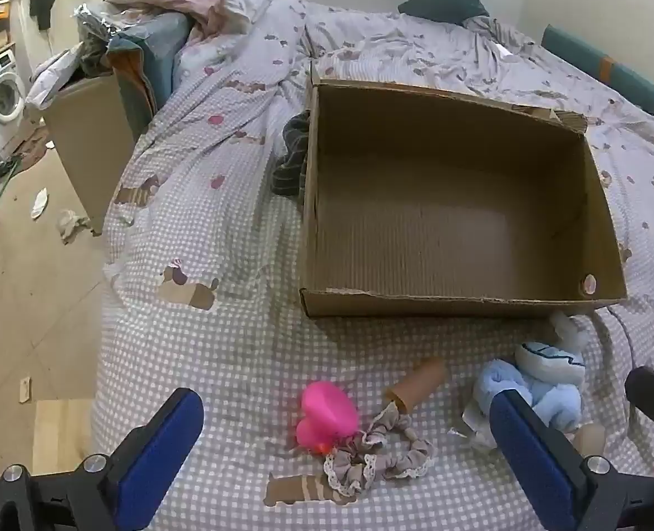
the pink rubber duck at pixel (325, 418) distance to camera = 20.5 centimeters
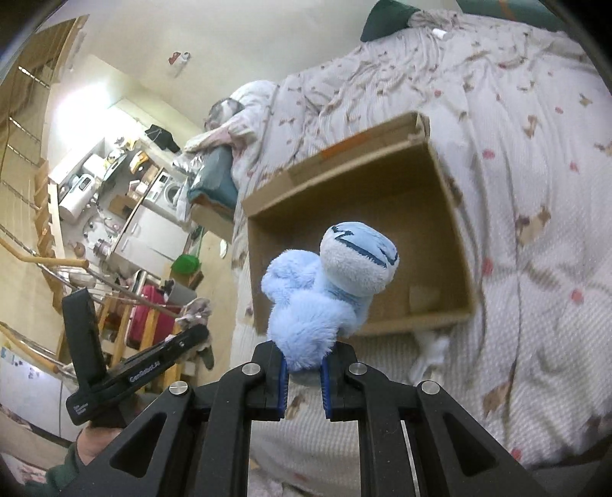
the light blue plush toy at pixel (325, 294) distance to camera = 10.7 centimeters
